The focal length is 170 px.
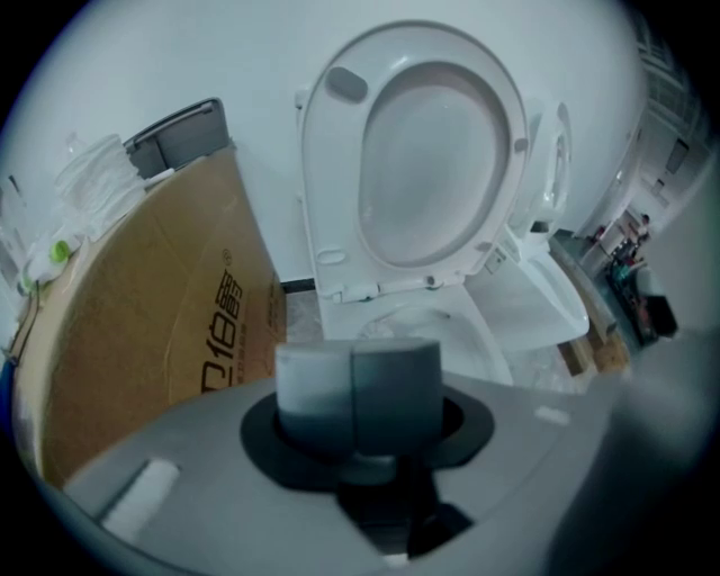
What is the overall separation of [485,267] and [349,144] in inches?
29.09

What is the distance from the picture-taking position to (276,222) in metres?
0.504

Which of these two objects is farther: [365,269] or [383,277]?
[383,277]

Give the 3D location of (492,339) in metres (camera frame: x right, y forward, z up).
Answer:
(0.296, 0.318, -0.128)

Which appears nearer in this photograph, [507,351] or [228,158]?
[228,158]

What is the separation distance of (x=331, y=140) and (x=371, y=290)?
0.247 m

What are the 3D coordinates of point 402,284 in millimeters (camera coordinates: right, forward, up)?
(87, 354, -3)

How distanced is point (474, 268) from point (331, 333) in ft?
1.126

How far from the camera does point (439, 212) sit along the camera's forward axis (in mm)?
243

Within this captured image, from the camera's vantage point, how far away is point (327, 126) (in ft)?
0.412

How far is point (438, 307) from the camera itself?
37.4cm

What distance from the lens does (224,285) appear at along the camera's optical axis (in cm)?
28.0

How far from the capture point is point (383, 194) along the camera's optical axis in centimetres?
20.3

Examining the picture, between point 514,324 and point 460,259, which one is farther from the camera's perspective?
point 514,324

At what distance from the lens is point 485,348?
307mm

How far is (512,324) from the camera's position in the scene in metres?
0.577

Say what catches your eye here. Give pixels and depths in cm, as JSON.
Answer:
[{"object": "bowl", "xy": [489, 339], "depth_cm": 31.8}]

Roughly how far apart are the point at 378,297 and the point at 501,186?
308 millimetres
